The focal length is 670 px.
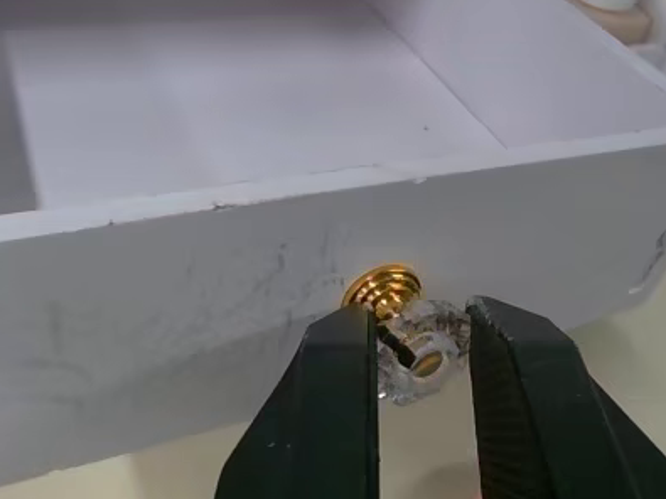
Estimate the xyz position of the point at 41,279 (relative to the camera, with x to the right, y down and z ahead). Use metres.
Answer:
(-0.036, 0.004, 0.082)

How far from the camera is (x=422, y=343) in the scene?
10.0 centimetres

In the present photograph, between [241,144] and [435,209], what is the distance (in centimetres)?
8.1

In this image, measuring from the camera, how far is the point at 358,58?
0.207 meters

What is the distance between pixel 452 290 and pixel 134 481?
0.365ft

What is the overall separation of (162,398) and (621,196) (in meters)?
0.083

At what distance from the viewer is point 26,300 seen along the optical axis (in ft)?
0.273

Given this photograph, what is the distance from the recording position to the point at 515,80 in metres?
0.172

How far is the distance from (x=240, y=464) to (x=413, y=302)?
0.043 metres

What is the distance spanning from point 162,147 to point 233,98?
31 mm

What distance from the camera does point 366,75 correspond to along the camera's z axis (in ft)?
0.658

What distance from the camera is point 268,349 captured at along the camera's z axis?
10.4 cm

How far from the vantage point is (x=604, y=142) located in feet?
0.346

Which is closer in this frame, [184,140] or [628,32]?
[184,140]

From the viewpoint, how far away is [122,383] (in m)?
0.099

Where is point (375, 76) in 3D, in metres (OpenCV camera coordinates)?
(0.012, -0.052, 0.200)

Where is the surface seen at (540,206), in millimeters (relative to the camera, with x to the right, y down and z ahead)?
(33, -7, 105)

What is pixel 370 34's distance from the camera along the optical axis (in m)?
0.219

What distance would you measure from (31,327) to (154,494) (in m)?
0.101

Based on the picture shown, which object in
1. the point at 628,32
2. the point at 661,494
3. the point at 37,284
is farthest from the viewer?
the point at 628,32

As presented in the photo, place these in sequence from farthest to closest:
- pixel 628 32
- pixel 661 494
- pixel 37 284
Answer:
pixel 628 32 > pixel 37 284 > pixel 661 494

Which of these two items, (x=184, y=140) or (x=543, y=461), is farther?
(x=184, y=140)
